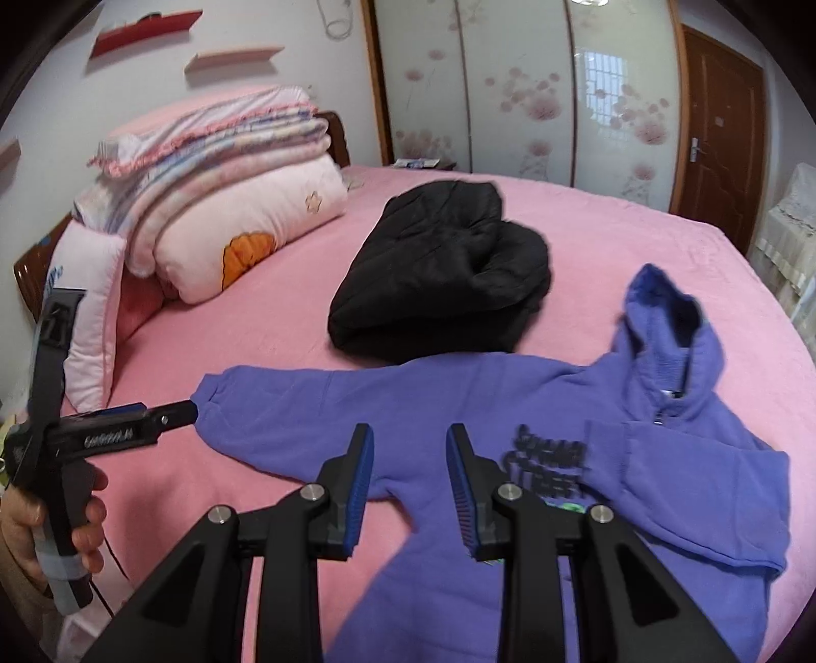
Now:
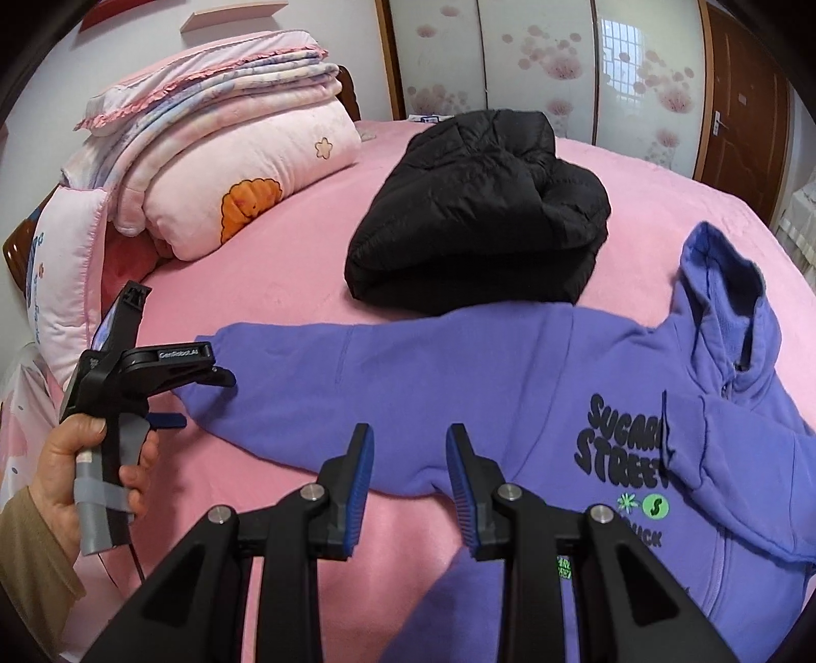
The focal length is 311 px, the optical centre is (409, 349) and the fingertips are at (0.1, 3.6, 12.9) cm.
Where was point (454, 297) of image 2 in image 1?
[413, 348]
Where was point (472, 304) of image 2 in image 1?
[426, 355]
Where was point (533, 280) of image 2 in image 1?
[473, 335]
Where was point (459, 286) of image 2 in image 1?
[415, 340]
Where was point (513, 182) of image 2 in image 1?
[451, 260]
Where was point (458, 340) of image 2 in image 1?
[412, 383]
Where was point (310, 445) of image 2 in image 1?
[298, 461]
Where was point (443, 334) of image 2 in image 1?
[401, 378]
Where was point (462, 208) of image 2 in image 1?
[412, 283]
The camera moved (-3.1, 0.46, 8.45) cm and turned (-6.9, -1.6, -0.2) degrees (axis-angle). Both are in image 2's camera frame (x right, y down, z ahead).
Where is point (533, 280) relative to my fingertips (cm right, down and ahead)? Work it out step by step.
Match in image 1: (473, 335)
Lens distortion: too large to triangulate
Estimated depth ≈ 26.9 cm
Right of the camera ≈ 11.5 cm
Down from the camera ≈ -6.4 cm
Offset = (right, down, depth) - fingertips = (11.5, -6.4, 26.9) - (0.1, 3.6, 12.9) = (11.4, -10.0, 14.0) cm
Between the fingers? no
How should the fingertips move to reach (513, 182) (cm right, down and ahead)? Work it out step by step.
Match in image 1: (451, 260)
Lens distortion: too large to triangulate
Estimated depth ≈ 21.1 cm
Right of the camera ≈ 8.2 cm
Down from the camera ≈ -13.2 cm
Offset = (right, down, depth) - fingertips = (8.2, -13.2, 21.1) - (0.1, 3.6, 12.9) = (8.1, -16.8, 8.2) cm
Between the fingers? no
